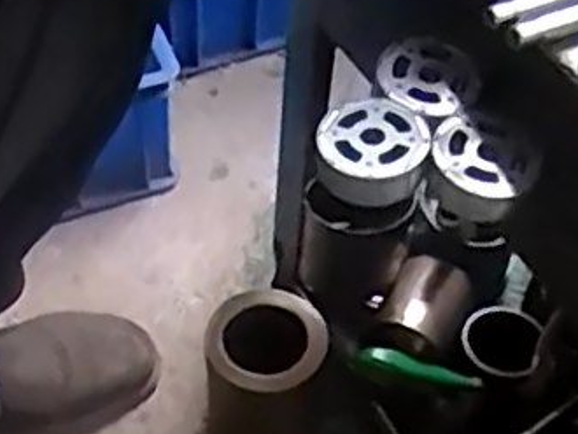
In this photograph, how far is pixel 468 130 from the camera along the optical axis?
0.52 m

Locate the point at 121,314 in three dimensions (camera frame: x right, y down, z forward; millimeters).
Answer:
(-147, 86, 907)

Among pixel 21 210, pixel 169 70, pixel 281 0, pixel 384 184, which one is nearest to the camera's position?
pixel 384 184

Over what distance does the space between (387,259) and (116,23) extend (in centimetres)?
38.4

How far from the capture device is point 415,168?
1.673ft

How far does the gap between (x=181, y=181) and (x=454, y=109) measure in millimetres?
522

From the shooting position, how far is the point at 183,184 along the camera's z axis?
101.6 centimetres

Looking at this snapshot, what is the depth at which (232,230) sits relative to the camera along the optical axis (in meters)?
0.99

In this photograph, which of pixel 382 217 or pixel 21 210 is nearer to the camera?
pixel 21 210

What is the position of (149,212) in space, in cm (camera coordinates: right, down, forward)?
(-13.4, -0.4, 100.1)

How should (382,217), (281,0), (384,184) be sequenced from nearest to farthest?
(384,184) → (382,217) → (281,0)

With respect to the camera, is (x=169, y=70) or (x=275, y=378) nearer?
(x=275, y=378)

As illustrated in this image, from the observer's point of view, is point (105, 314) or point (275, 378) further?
point (105, 314)

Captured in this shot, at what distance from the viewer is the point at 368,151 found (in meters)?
0.51

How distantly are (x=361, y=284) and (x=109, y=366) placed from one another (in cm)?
22.7

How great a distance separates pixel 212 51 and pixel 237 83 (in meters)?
0.04

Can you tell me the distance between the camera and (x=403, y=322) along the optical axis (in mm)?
842

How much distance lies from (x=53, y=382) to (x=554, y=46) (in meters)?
0.48

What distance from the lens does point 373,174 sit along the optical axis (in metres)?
0.50

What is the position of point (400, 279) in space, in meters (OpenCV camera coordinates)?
(0.090, 0.051, 0.868)

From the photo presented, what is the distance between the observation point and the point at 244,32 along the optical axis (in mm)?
1120

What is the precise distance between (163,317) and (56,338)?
0.359 ft

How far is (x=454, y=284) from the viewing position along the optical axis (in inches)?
34.24
